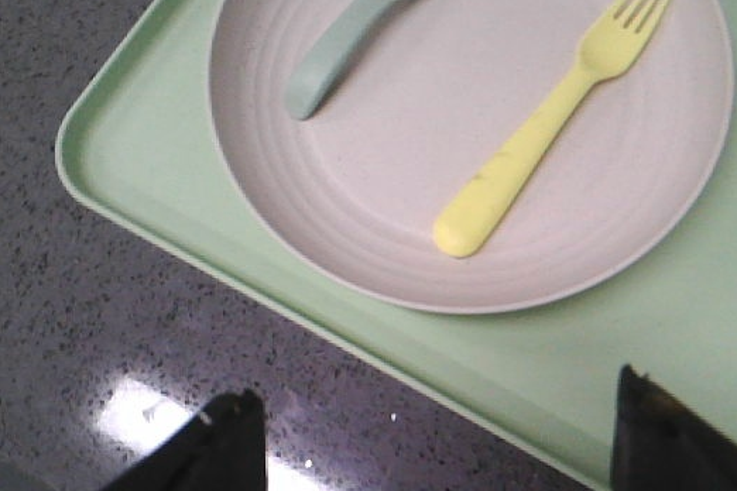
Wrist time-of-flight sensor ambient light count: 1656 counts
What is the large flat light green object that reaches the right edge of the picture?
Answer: It is a tray with a raised rim.
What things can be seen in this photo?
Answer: Plate, yellow fork, grey-green utensil, green tray, speckled countertop, gripper fingers
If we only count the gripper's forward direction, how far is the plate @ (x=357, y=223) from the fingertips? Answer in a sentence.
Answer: Along the gripper's pointing direction, the plate @ (x=357, y=223) lies ahead of the fingertips by 19.2 centimeters.
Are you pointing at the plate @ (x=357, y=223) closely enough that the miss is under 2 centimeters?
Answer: No.
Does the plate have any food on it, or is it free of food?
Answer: The part of the plate in view has no food on it, only utensils.
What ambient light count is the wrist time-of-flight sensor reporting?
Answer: The sensor is reporting 1656 counts.
